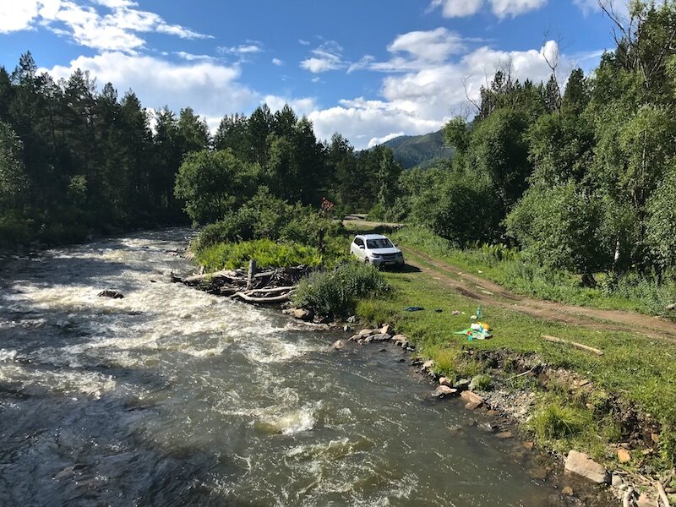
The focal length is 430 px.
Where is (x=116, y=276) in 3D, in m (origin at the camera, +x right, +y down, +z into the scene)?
(-13.65, 1.43, 26.42)

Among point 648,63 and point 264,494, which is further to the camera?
point 648,63

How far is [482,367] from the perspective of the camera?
39.5 feet

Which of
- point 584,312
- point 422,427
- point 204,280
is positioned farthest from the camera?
point 204,280

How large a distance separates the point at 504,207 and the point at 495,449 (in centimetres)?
3171

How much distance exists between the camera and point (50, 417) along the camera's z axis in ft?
33.2

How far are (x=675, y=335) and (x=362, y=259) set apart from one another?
15309 millimetres

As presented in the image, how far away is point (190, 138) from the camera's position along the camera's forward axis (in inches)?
2990

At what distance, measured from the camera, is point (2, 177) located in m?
38.1

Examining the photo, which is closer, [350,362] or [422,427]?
[422,427]

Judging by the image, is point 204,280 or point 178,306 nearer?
point 178,306

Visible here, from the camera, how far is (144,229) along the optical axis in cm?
5788

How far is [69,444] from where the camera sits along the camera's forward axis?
912cm

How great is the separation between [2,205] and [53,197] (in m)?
9.53

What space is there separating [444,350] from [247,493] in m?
7.37

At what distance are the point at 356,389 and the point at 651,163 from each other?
62.0 feet

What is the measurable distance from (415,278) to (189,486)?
16956mm

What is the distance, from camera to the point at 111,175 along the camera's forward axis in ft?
192

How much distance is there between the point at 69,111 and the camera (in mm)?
56281

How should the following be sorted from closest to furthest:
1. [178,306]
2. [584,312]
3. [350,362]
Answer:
[350,362]
[584,312]
[178,306]

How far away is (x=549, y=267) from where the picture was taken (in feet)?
68.8

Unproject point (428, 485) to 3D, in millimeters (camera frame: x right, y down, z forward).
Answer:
(1670, 4264, 7895)

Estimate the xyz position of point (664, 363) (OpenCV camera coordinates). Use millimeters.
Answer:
(7723, 2608, 10156)
